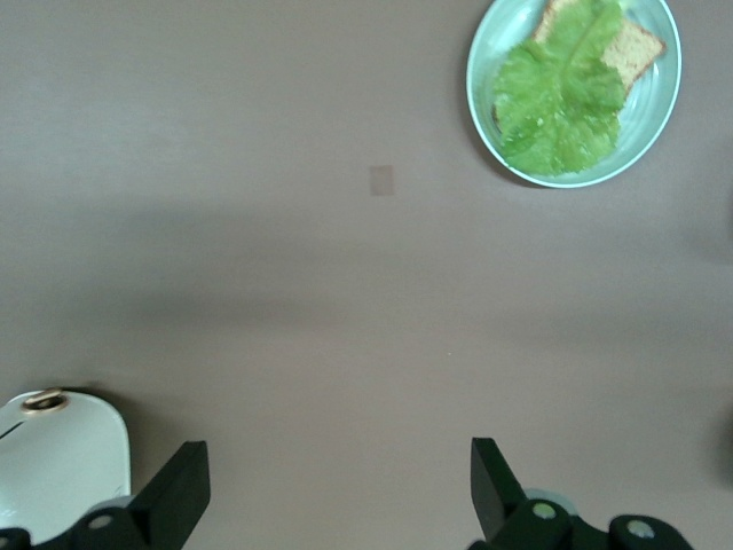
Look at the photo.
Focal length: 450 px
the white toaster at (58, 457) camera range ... 40 cm
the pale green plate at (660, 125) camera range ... 41 cm
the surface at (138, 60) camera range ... 42 cm
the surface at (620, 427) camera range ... 51 cm
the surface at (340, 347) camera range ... 49 cm
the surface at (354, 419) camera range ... 51 cm
